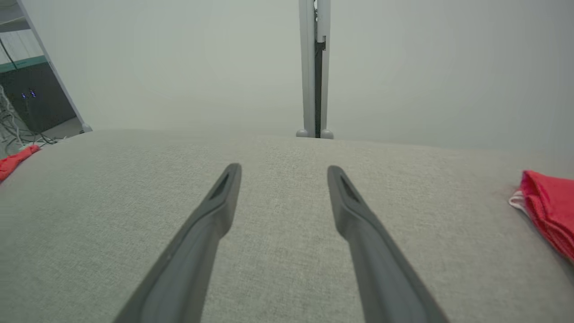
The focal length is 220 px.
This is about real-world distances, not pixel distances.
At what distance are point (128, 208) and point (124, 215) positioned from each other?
0.038 ft

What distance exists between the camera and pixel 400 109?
0.59 m

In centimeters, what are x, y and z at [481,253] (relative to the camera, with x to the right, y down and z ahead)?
(16.2, 7.9, 17.4)

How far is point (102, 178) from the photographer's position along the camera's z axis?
0.32 metres

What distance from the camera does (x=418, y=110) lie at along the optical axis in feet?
1.91

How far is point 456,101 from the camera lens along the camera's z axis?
0.55 metres

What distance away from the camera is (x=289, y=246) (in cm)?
19.3

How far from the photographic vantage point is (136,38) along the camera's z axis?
0.67 meters

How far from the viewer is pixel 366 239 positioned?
70 mm

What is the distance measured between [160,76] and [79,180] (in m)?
0.52

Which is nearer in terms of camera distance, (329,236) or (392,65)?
(329,236)

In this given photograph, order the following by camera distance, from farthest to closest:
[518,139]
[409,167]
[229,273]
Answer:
1. [518,139]
2. [409,167]
3. [229,273]

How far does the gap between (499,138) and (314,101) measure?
19.99 inches

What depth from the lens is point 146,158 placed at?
1.178ft

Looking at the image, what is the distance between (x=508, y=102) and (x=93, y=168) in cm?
88.9

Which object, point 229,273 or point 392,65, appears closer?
point 229,273

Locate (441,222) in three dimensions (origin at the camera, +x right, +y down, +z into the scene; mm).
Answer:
(148, 61, 204)

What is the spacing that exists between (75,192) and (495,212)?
50.4 centimetres

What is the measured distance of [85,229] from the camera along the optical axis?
0.748 feet

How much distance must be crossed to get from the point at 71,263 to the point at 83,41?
86.7cm

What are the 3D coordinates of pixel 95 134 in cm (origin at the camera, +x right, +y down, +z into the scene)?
(-45.2, -5.5, 51.1)

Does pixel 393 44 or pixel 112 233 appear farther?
pixel 393 44

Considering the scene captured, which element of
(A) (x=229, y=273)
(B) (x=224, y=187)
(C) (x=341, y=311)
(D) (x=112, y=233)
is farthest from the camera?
(D) (x=112, y=233)
